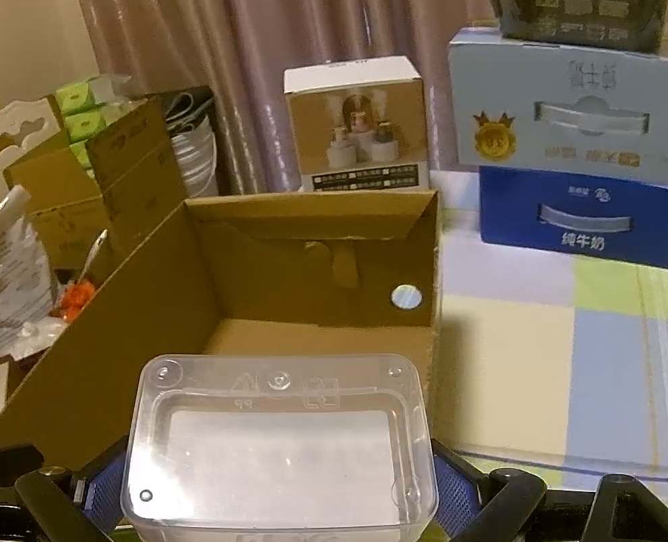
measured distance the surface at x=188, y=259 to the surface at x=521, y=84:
34 centimetres
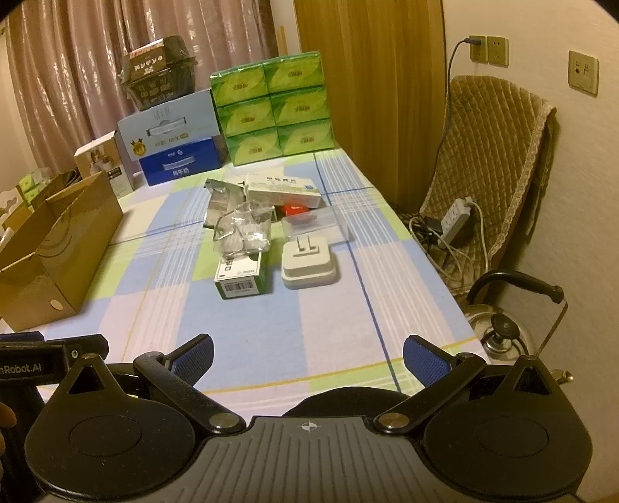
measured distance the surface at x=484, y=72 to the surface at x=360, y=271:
78 centimetres
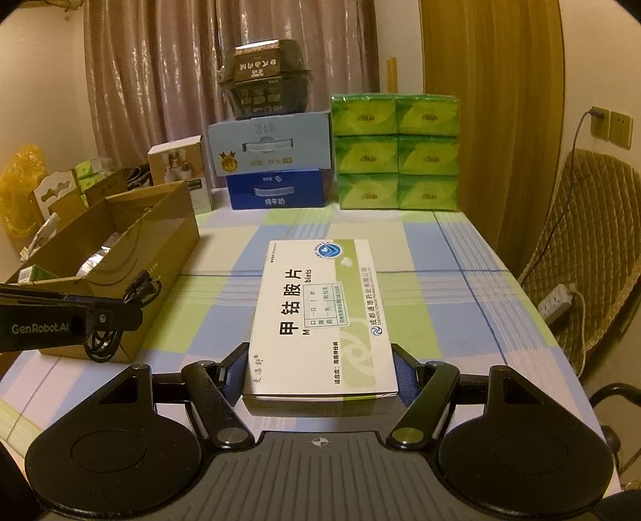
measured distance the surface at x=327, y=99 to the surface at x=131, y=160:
133 centimetres
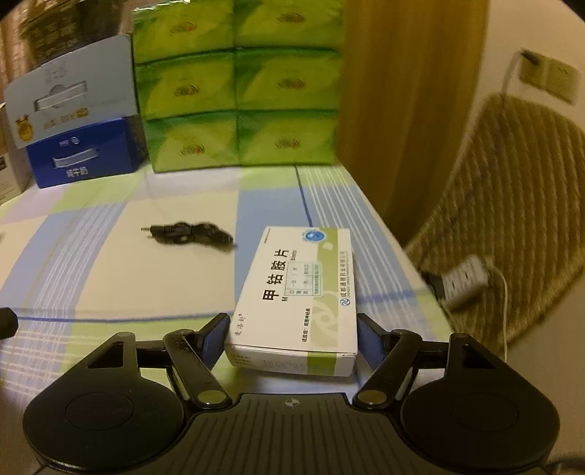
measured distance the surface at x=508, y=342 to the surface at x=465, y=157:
45 centimetres
